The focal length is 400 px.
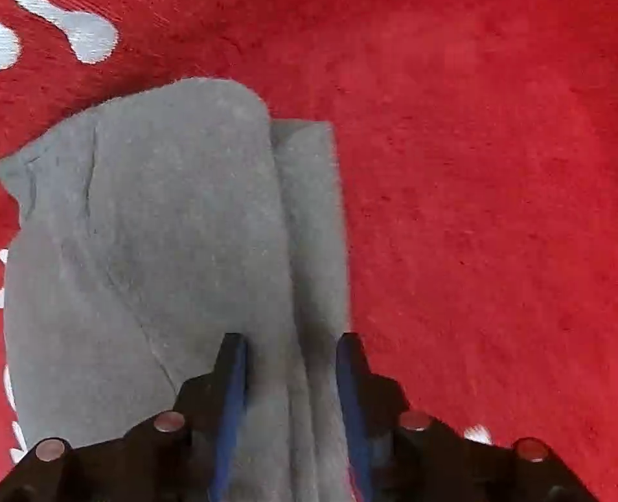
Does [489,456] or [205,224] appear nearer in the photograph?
[489,456]

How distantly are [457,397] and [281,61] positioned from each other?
0.160 metres

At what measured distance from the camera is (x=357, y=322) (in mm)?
144

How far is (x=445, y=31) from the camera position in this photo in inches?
5.45

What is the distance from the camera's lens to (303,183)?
0.440ft

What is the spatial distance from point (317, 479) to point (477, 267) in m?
0.091

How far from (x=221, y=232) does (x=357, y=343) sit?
56 millimetres

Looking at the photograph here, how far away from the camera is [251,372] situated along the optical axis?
117 mm

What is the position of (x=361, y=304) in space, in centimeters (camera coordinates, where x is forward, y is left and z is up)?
(14.4, -1.9, -2.0)

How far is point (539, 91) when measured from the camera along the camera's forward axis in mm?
125

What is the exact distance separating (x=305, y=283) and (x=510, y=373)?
0.079 m

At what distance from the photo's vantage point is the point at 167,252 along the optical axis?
132 mm

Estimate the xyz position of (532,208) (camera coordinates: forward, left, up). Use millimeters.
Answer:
(125, -80, 15)

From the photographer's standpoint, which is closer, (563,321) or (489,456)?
(489,456)

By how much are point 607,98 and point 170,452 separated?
7.26 inches

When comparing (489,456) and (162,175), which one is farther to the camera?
(162,175)

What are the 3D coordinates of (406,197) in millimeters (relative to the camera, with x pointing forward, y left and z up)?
(143, -36, 20)

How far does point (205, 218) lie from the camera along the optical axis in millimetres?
128

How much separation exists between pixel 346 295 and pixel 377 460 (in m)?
0.067

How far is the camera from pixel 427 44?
142mm

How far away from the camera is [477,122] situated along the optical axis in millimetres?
134
